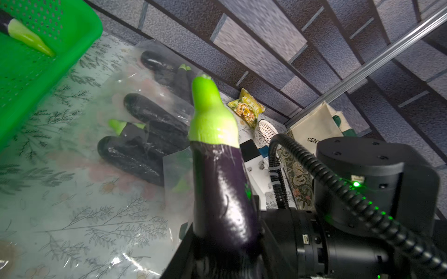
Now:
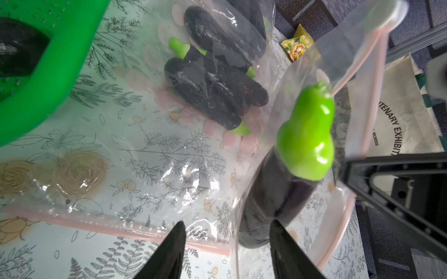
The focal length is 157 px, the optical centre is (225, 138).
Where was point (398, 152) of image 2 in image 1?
hidden
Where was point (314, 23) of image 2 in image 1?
[254, 86]
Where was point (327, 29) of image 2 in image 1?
[265, 89]
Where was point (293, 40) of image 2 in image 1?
[237, 101]
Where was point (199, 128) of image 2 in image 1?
[137, 194]
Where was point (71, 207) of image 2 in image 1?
out of view
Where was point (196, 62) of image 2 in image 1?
[132, 135]
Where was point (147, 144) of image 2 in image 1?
[72, 221]
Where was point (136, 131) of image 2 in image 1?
[61, 209]
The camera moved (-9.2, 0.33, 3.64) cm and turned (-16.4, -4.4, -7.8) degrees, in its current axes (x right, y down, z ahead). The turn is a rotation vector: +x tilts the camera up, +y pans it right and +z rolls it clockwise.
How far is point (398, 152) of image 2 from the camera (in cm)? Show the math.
Same point in image 1: hidden, so can't triangulate
Estimated depth ~ 40.2 cm
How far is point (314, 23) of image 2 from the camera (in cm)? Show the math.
Same point in image 1: (254, 86)
Lens distortion: small, but non-square pixels can throw off triangulation
Estimated depth ~ 51.9 cm
